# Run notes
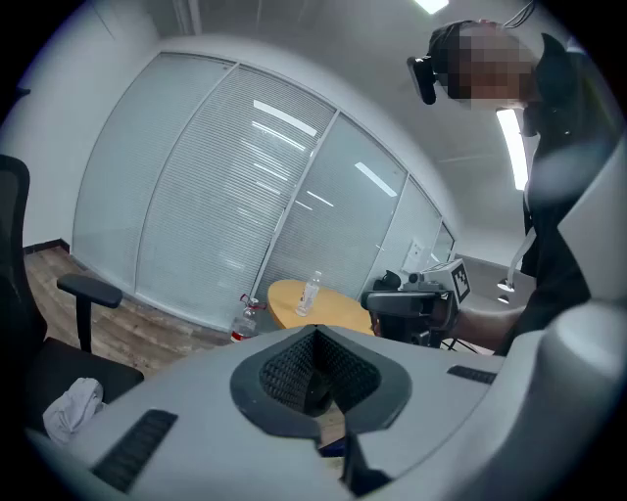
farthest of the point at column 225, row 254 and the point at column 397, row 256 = The point at column 397, row 256.
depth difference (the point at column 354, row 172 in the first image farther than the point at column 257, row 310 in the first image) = 11.1 inches.
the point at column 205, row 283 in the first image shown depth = 42.7 inches.
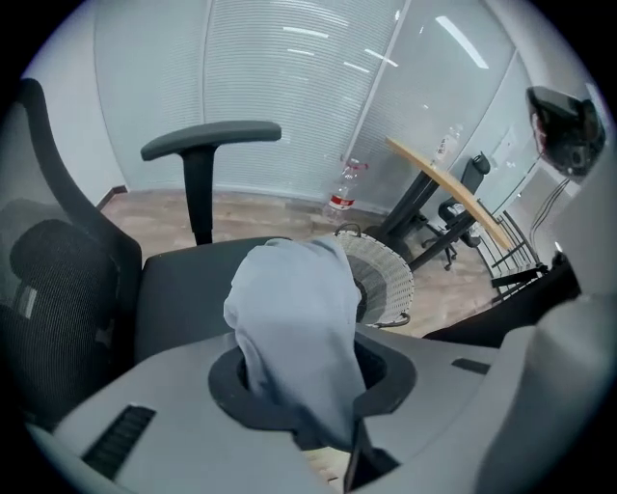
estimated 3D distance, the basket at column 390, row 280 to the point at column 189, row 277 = 30.2 inches.
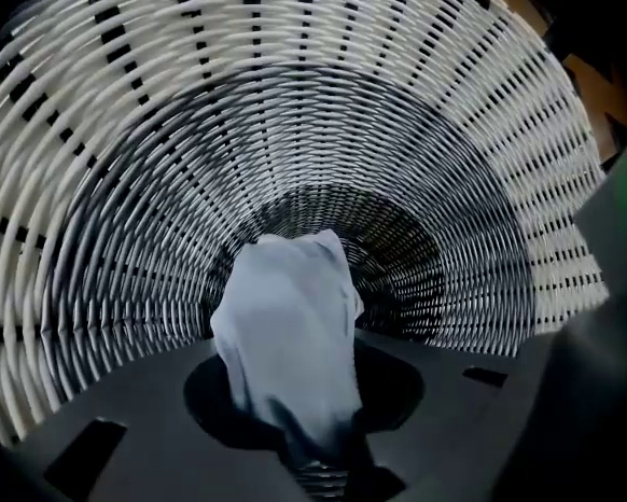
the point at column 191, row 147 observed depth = 3.8 inches.
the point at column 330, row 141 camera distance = 6.6 inches.
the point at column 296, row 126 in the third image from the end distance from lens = 43.1 inches.
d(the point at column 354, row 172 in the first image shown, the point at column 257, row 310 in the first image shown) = 61.1 inches.
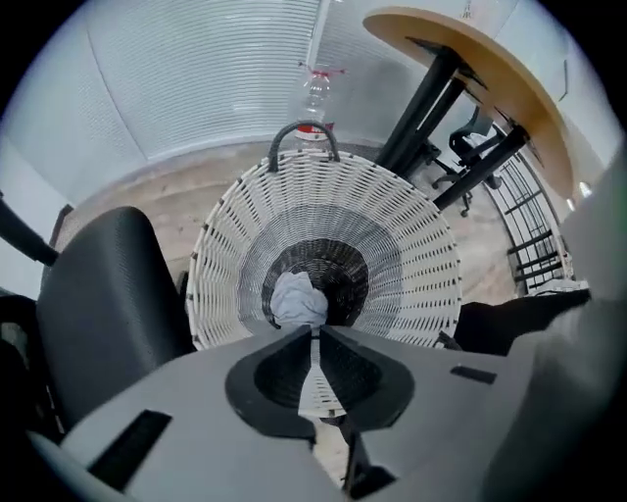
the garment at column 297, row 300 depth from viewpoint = 17.2 inches.
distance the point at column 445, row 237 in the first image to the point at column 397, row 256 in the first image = 51.0 inches.
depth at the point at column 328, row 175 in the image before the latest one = 8.2 inches.
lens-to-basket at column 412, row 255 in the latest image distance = 13.0 inches.
